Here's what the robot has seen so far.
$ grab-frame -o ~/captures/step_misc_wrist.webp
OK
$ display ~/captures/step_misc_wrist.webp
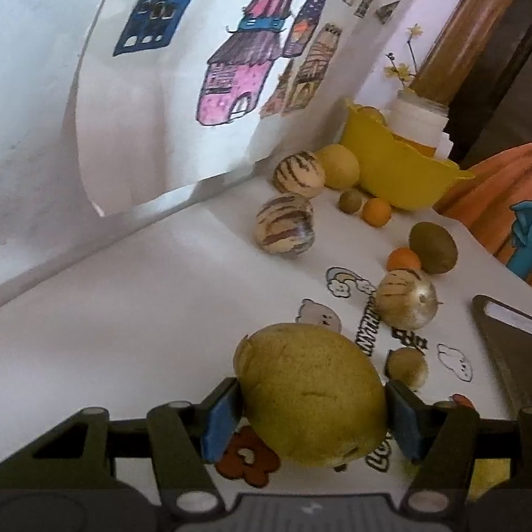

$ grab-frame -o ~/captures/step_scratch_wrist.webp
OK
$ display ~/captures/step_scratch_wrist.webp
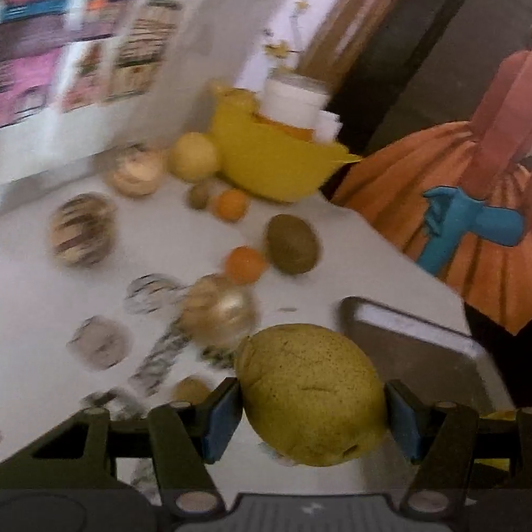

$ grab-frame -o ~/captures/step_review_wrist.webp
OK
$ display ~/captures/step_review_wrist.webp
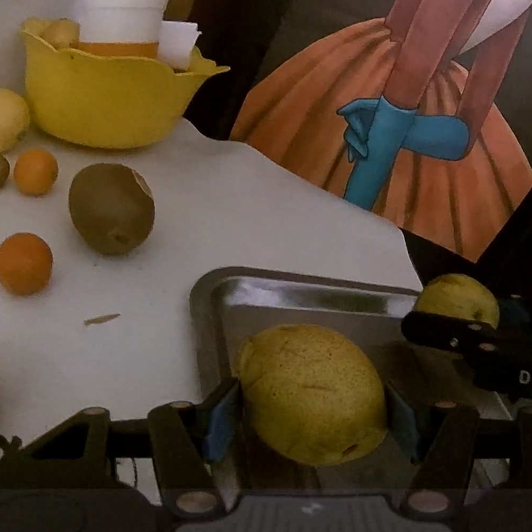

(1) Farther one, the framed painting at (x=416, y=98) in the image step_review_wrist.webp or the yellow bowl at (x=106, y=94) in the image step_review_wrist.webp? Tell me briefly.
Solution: The framed painting, by depth.
